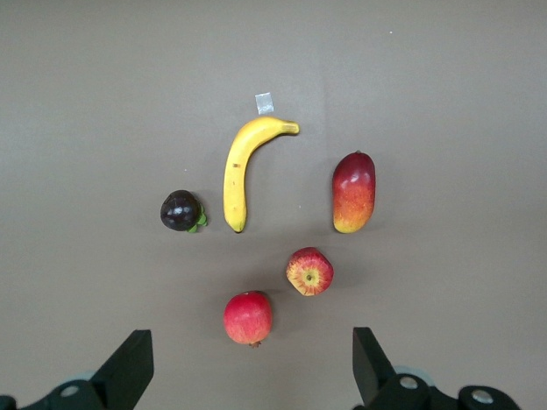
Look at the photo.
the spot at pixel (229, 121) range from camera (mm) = 531
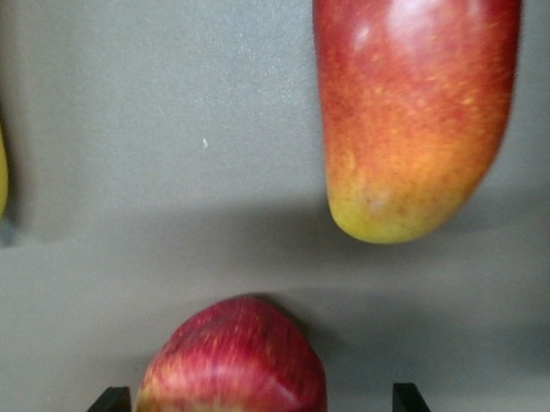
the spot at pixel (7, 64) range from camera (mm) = 191
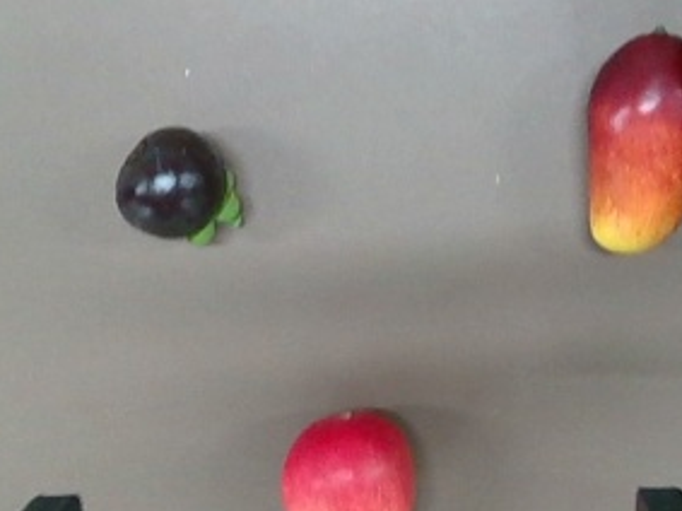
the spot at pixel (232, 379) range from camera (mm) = 586
